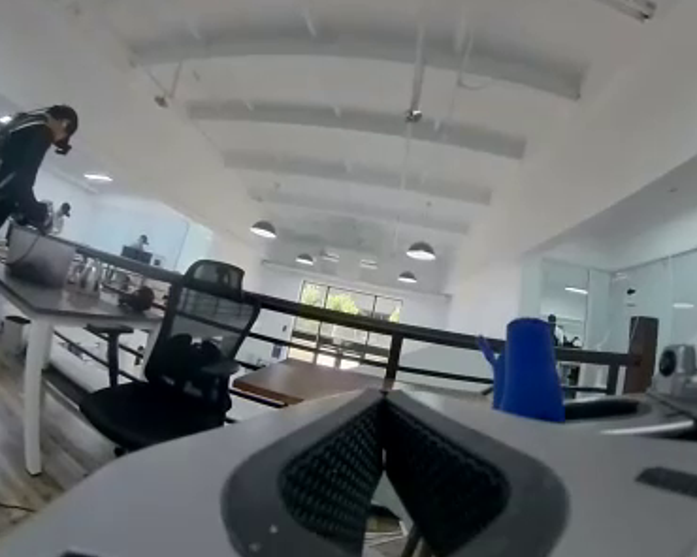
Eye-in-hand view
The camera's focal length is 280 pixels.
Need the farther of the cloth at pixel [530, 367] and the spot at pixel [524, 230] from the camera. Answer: spot at pixel [524, 230]
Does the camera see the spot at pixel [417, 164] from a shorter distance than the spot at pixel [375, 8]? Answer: No.
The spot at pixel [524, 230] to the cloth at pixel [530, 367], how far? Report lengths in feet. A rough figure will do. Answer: 12
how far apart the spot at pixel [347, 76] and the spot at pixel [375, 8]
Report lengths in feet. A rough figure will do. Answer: 3
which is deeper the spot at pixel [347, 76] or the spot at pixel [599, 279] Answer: spot at pixel [599, 279]
